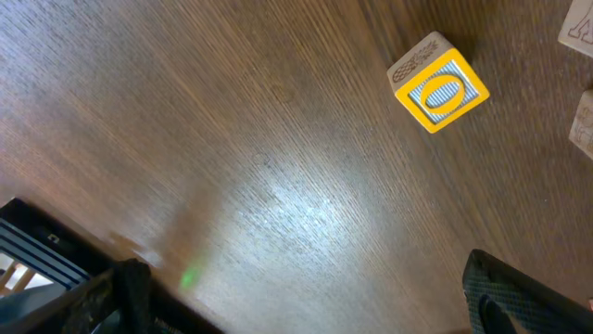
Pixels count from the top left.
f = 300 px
### If the block at pixel <437, 86> drifted to the right in the image, would it gain clearance from the cube at pixel <575, 36>?
No

### To pass between the block at pixel <437, 86> and the cube at pixel <575, 36> without going around either, which side of the cube at pixel <575, 36> should the fingers skim past, right or left?
Left

